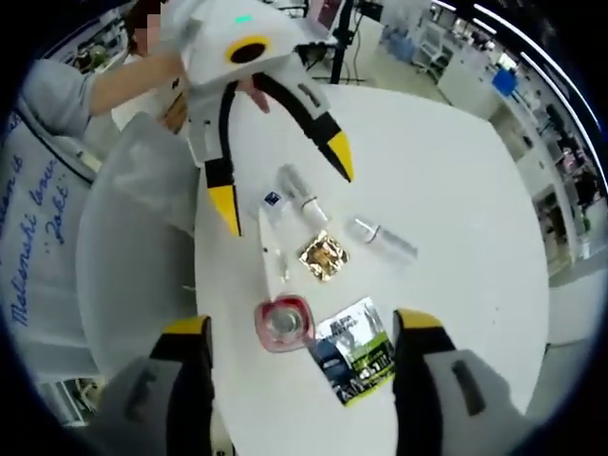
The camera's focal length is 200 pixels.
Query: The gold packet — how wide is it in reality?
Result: About 6.0cm, judging by the image.
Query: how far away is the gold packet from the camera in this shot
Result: The camera is 29.9cm from the gold packet.
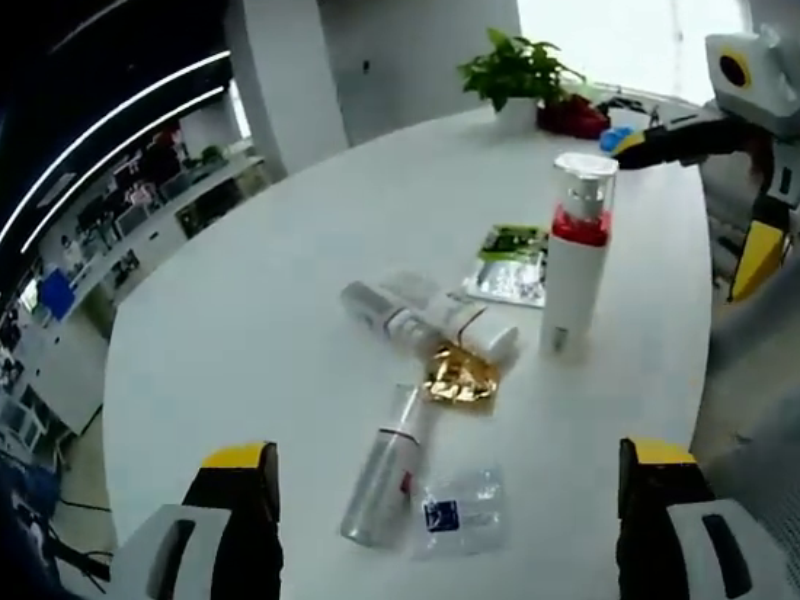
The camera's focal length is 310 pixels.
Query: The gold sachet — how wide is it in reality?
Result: About 6.3cm, judging by the image.
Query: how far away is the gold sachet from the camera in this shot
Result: The camera is 25.2cm from the gold sachet.
